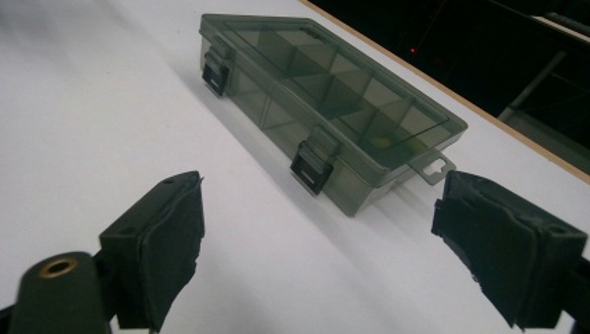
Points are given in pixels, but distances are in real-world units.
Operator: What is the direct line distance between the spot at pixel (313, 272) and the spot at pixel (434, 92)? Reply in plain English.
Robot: ~35.2 cm
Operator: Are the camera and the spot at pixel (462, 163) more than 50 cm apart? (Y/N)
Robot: N.
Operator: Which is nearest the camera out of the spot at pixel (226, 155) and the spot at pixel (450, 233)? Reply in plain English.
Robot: The spot at pixel (450, 233).
